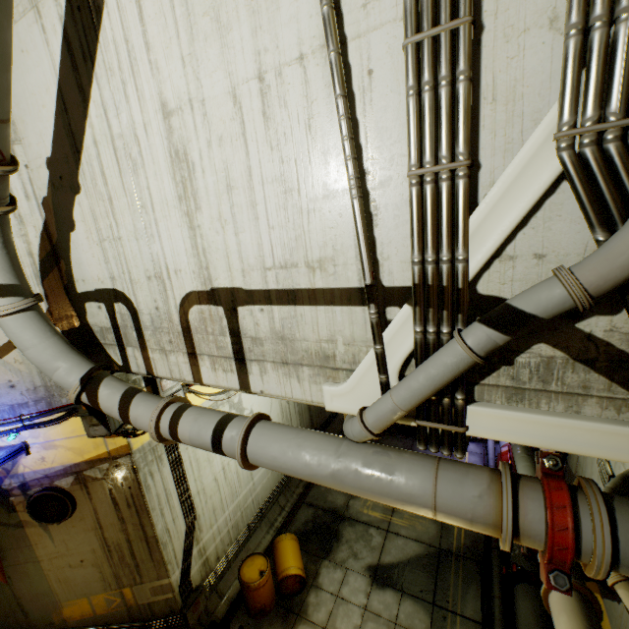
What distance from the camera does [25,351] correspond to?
170 inches

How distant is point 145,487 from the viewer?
646 centimetres

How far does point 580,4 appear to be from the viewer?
176 cm

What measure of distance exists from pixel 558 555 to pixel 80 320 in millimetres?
6786

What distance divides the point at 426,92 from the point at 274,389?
10.6 feet

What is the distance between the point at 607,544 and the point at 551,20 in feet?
11.0

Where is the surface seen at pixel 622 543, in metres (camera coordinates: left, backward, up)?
(-2.04, -2.08, -1.51)

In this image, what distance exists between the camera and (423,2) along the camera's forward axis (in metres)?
2.07

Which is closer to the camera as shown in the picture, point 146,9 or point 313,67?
point 313,67

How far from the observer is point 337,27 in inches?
96.6

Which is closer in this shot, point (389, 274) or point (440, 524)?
point (389, 274)

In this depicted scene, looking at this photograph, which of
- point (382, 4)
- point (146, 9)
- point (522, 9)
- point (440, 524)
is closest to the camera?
point (522, 9)

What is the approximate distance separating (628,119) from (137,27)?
4.34 metres

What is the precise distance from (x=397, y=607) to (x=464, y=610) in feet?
5.14

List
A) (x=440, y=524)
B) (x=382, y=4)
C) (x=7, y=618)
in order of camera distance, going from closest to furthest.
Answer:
(x=382, y=4) → (x=7, y=618) → (x=440, y=524)

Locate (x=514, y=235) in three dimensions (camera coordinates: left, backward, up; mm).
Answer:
(-1477, -2322, 584)

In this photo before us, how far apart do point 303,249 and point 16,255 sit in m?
3.97

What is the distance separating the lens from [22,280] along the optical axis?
13.9ft

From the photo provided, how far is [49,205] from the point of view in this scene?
4875 millimetres

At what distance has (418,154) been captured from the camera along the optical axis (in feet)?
7.66

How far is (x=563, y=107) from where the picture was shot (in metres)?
1.92

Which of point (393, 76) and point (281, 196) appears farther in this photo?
point (281, 196)

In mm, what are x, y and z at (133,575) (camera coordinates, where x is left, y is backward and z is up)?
(3966, -6879, -5707)
